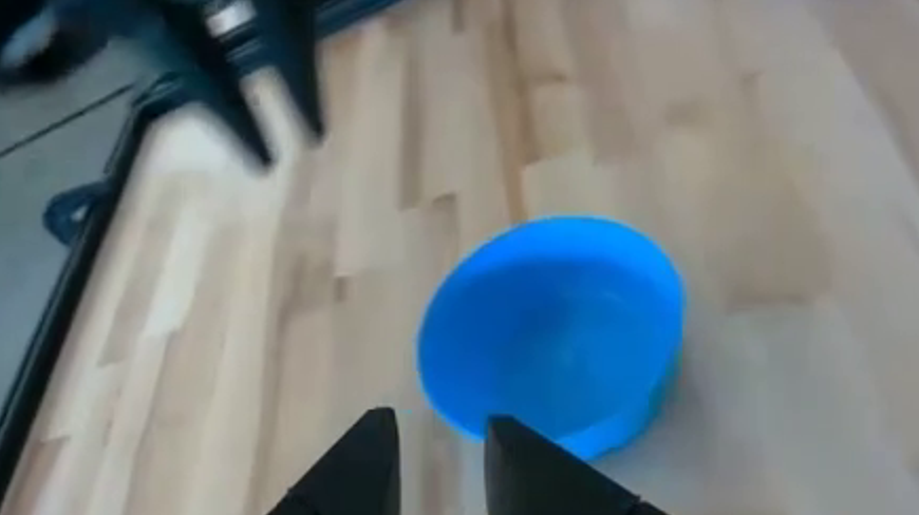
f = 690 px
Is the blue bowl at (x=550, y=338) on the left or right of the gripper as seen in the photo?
Right
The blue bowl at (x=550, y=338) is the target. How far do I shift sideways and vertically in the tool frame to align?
0.070 m right, 0.067 m down
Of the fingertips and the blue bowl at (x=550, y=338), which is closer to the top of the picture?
The blue bowl at (x=550, y=338)
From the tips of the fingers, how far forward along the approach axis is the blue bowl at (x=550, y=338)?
0.217 m
